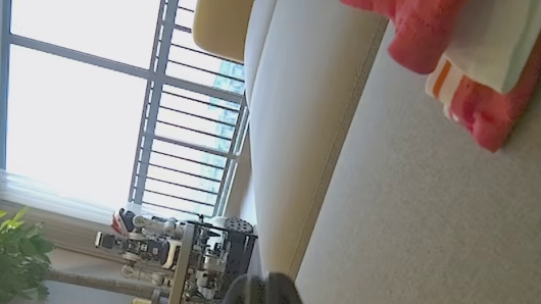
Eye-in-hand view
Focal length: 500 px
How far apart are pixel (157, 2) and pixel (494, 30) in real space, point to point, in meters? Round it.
Approximately 4.09 m.
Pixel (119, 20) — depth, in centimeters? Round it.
Close to 408 cm.
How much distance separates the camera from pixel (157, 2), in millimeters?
About 4036 mm from the camera.
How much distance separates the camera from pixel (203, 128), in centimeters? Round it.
Depth: 437 cm.
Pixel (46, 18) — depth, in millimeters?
Close to 4047 mm.
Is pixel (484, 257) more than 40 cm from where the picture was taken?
No.
